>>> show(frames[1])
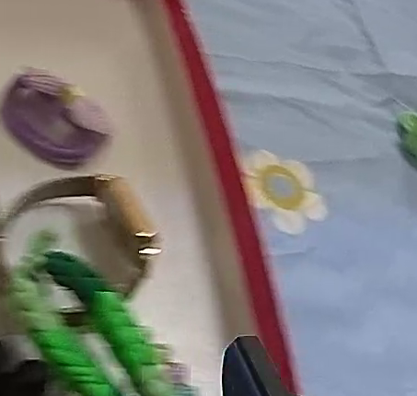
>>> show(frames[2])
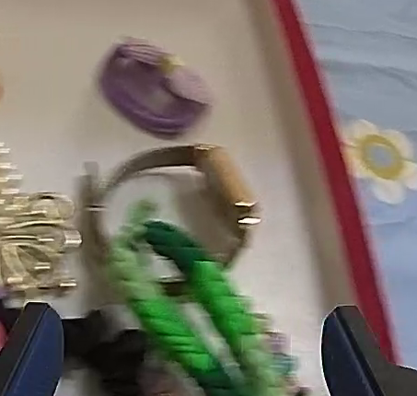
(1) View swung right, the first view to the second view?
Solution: no
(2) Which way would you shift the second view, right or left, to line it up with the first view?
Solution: left
